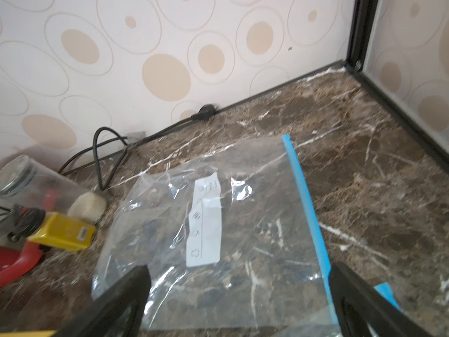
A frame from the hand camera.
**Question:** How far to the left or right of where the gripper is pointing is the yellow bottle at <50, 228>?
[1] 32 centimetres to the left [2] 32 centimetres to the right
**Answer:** [1]

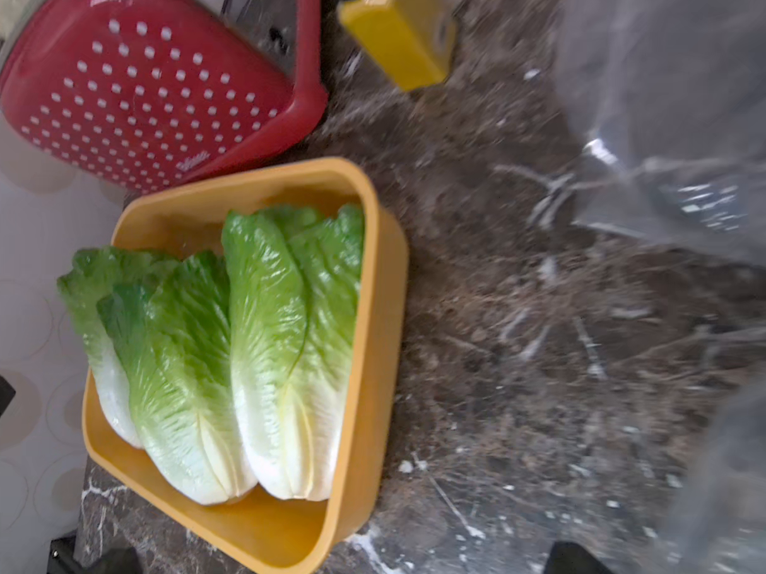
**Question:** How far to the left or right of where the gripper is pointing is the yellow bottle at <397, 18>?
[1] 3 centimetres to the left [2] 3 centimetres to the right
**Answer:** [2]

